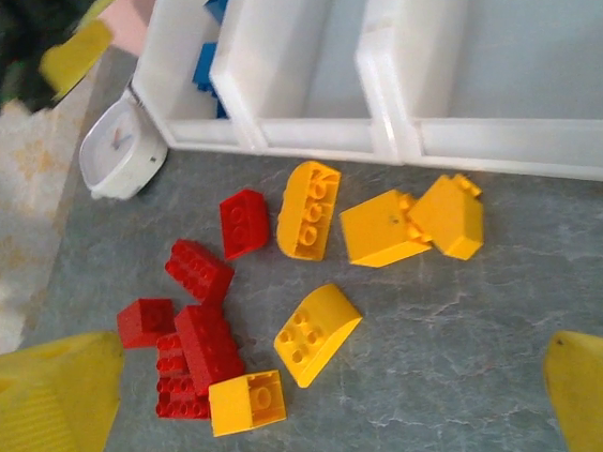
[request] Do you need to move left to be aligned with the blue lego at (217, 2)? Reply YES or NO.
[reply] YES.
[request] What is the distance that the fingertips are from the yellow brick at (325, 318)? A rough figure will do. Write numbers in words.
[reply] One hundred seventy-one millimetres.
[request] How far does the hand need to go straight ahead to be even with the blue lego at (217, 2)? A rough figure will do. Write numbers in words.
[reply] Two hundred eighty-nine millimetres.
